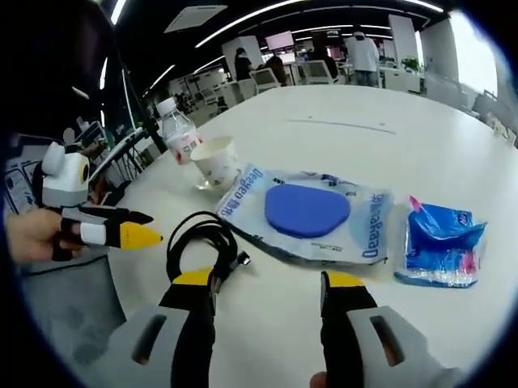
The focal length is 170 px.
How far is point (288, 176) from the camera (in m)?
0.249
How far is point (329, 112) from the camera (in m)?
0.428
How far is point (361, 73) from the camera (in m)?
1.692
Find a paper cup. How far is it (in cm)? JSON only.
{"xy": [214, 157], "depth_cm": 21.2}
